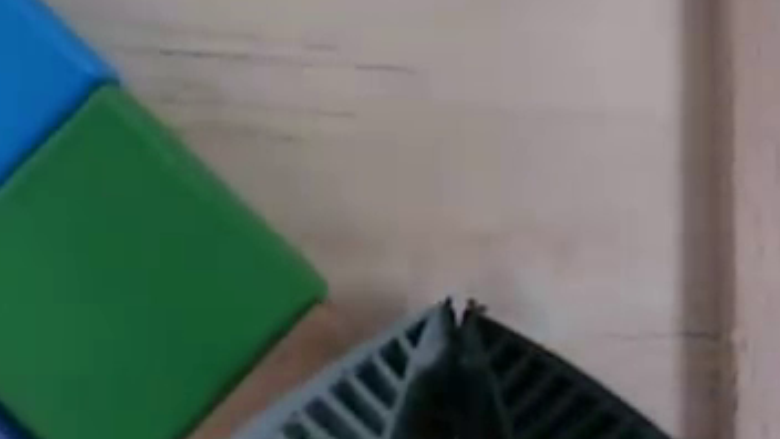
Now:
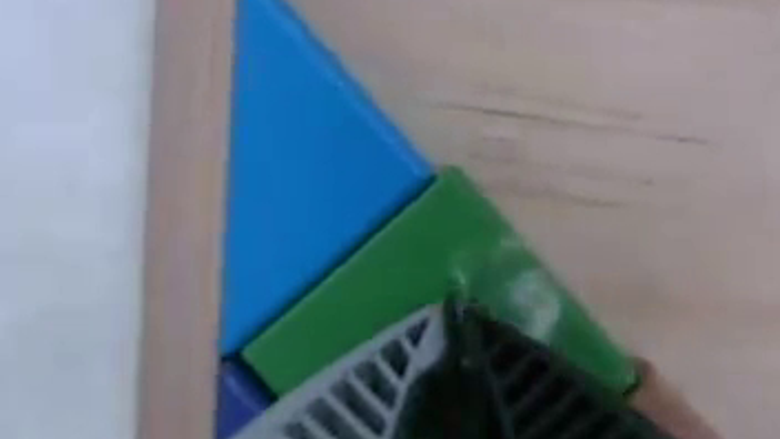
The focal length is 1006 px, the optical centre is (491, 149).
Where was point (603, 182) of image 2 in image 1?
[301, 117]
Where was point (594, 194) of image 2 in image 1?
[293, 130]
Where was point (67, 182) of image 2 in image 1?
out of view
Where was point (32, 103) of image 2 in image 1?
out of view
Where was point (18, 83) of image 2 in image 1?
out of view
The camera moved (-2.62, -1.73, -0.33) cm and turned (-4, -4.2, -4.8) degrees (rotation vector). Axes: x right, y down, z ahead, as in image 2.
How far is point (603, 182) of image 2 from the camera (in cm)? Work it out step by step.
Match in image 1: (301, 117)
Lens distortion: small
Corrected for the turn = (301, 117) rotated by (4, 4.2, 4.8) degrees = (382, 35)
Shift in x = 382 - 603 = -221 px
Pixels from centre = 382 - 491 = -109 px
Depth = (focal length * move right - pixels from centre * move ahead) / shift = (1006 * (-2.62) - (-109) * (-0.33)) / (-221) = (-2635.72 - 35.97) / (-221) = -2671.69 / (-221) = 12.1 cm
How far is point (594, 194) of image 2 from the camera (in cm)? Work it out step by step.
Match in image 1: (293, 130)
Lens distortion: small
Corrected for the turn = (293, 130) rotated by (4, 4.2, 4.8) degrees = (373, 47)
Shift in x = 373 - 594 = -221 px
Pixels from centre = 373 - 491 = -118 px
Depth = (focal length * move right - pixels from centre * move ahead) / shift = (1006 * (-2.62) - (-118) * (-0.33)) / (-221) = (-2635.72 - 38.94) / (-221) = -2674.66 / (-221) = 12.1 cm
